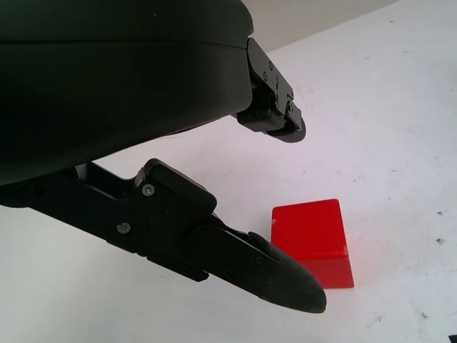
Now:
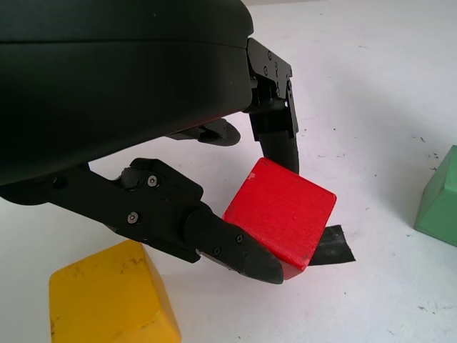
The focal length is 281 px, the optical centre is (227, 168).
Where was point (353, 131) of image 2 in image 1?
out of view
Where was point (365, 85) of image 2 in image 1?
out of view
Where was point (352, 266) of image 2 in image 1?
out of view
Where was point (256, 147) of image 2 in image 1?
[422, 203]
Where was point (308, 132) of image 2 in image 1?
out of view
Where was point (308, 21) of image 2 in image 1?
[394, 23]
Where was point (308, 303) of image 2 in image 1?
out of view
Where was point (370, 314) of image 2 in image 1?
out of view
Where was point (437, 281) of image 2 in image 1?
out of view
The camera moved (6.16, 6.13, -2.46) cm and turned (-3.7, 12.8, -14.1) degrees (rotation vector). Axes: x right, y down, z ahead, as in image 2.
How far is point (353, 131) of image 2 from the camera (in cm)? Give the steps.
Same point in image 1: out of view, so can't triangulate
Depth ≈ 26.9 cm
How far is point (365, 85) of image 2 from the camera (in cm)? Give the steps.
Same point in image 1: out of view, so can't triangulate
Depth ≈ 32.3 cm
